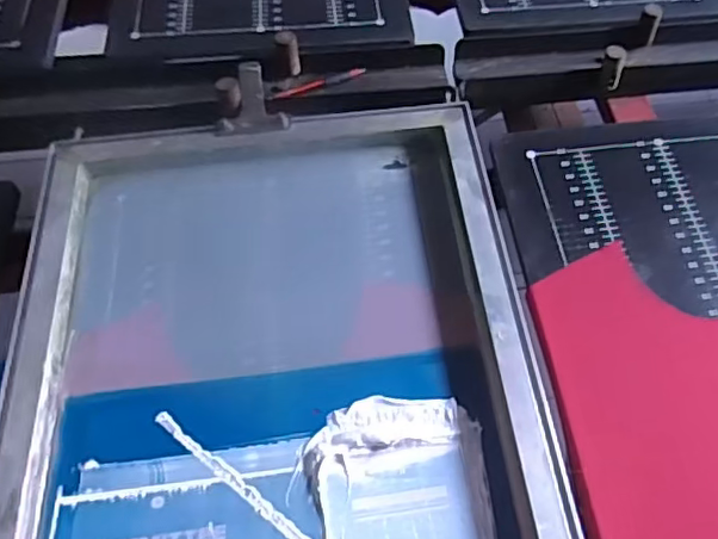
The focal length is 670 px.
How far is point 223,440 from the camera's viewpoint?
60.8 cm

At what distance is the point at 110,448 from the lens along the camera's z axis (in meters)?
0.615

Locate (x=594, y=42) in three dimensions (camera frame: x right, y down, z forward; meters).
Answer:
(0.306, -0.293, 0.840)

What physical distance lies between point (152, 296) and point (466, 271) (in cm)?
31.5

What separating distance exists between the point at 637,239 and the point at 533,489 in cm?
32.0

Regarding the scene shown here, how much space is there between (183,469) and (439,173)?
1.293 ft

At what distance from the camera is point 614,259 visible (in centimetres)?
68.1

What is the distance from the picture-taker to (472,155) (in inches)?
28.74

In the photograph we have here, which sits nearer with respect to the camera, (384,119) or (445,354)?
(445,354)

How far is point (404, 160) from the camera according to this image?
76.0 centimetres

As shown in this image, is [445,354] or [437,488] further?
[445,354]

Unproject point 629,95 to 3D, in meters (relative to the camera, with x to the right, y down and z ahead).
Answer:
(0.348, -0.222, 0.827)

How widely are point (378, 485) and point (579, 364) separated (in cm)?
22.4

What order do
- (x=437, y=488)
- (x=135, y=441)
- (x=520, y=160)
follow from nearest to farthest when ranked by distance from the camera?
1. (x=437, y=488)
2. (x=135, y=441)
3. (x=520, y=160)

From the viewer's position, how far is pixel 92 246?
734 millimetres

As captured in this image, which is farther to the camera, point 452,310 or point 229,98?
point 229,98

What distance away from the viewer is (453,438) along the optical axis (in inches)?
22.88

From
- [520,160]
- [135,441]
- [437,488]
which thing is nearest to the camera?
[437,488]

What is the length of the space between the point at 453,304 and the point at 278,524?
0.835ft

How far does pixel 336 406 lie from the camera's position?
613 mm

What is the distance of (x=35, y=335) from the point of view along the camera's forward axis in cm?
65.8

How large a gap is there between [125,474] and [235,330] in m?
0.158

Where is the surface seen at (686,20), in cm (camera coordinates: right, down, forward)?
(46.3, -35.1, 90.0)
